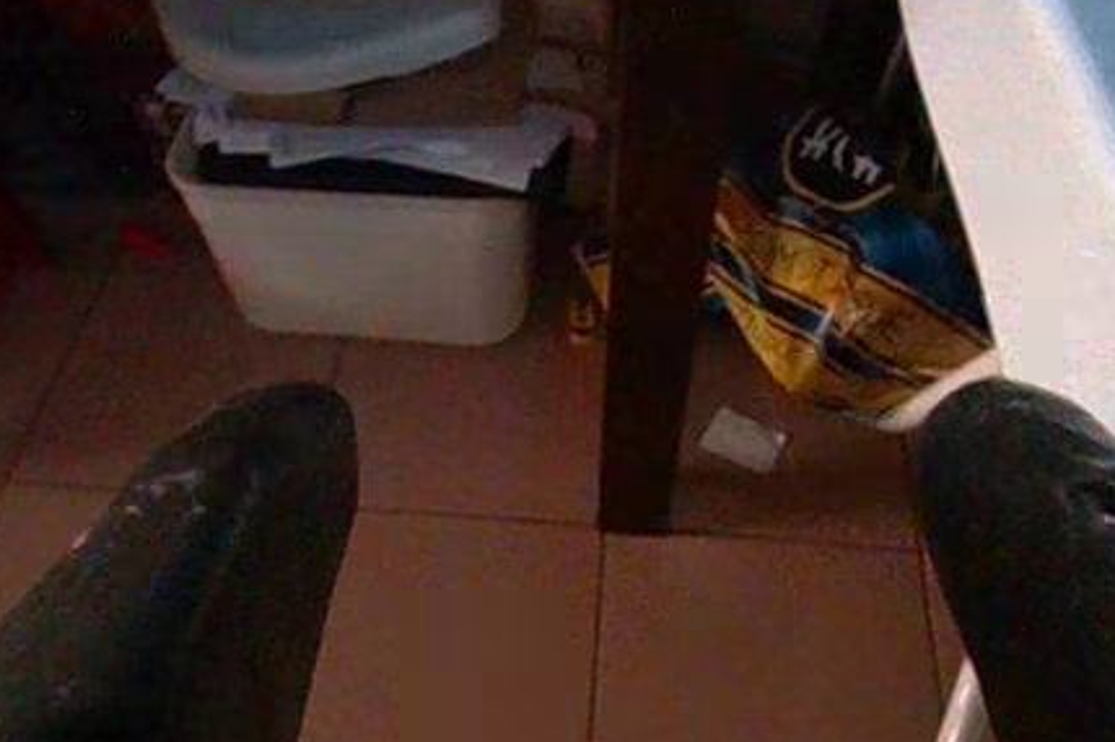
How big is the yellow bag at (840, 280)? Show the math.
Actual size ~ 24.1 cm
Edges: (747, 155), (924, 392)
Size in the image = sqrt((924 - 747)**2 + (392 - 155)**2) = 296 px
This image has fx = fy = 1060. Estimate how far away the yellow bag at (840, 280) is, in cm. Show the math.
Depth = focal length * actual size / size in the image = 1060 * 24.1 / 296 = 86.3 cm
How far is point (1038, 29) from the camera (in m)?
0.15
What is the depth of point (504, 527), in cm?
90.8
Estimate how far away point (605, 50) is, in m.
0.95
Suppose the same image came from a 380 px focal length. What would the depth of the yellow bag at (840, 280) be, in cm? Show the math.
Depth = focal length * actual size / size in the image = 380 * 24.1 / 296 = 30.9 cm
